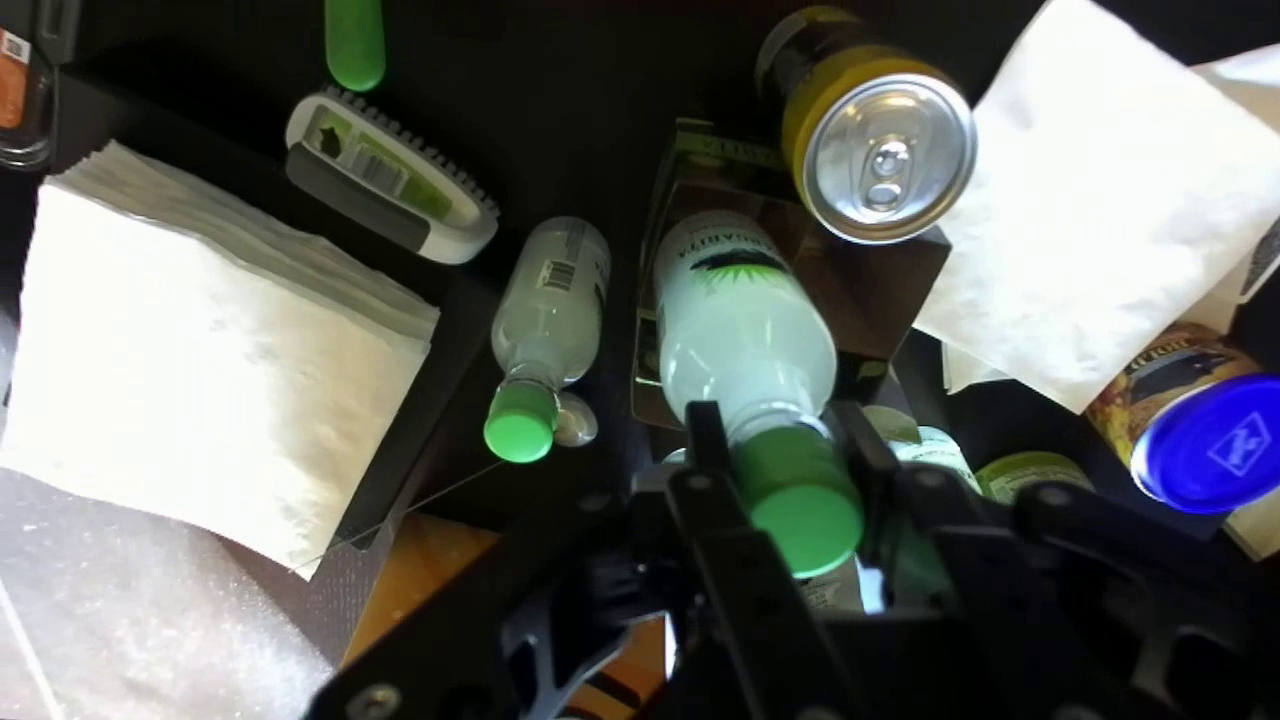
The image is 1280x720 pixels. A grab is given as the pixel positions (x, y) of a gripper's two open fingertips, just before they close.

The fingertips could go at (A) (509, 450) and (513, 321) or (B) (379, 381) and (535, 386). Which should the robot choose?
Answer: A

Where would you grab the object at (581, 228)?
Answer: [[475, 364], [591, 394]]

